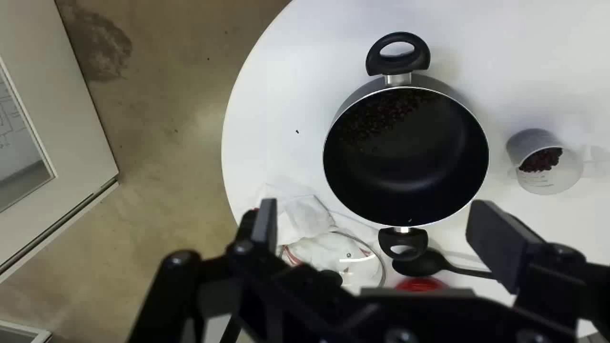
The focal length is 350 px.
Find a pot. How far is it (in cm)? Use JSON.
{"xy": [407, 148], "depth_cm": 64.3}
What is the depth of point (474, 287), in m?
0.781
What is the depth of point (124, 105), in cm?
172.2
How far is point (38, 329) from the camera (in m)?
3.152
